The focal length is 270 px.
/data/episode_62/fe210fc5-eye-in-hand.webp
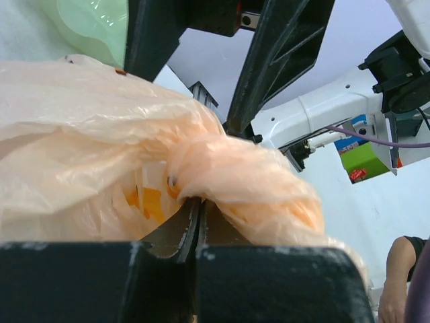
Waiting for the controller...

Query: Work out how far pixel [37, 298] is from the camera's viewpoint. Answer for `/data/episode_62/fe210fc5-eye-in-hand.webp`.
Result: 1.2 inches.
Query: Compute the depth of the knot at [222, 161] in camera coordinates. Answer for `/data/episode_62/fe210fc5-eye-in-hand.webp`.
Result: 4.4 inches.
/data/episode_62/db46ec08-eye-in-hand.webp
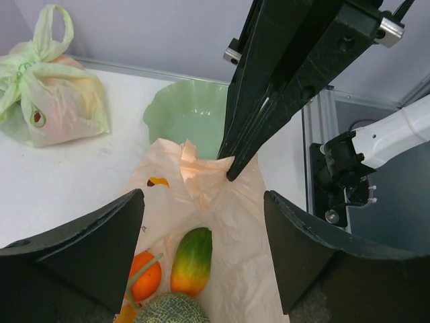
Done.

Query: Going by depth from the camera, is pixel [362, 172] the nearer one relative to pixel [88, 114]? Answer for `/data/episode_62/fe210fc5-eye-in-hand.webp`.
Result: No.
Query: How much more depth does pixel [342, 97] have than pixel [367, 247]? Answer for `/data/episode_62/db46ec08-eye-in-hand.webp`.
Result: 25.7 inches.
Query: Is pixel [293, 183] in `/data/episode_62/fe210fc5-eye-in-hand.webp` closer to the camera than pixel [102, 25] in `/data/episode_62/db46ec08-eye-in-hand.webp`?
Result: Yes.
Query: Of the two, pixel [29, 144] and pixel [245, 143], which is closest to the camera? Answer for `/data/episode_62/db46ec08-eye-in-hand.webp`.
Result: Pixel [245, 143].
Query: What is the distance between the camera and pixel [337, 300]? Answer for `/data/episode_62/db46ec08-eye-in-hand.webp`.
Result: 2.5 inches.
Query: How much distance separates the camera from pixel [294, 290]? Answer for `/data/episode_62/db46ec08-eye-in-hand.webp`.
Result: 3.8 inches.
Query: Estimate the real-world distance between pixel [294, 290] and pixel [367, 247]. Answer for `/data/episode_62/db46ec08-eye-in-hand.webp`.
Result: 1.4 inches.
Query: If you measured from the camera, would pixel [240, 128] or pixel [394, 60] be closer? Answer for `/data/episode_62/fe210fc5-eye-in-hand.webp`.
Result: Pixel [240, 128].
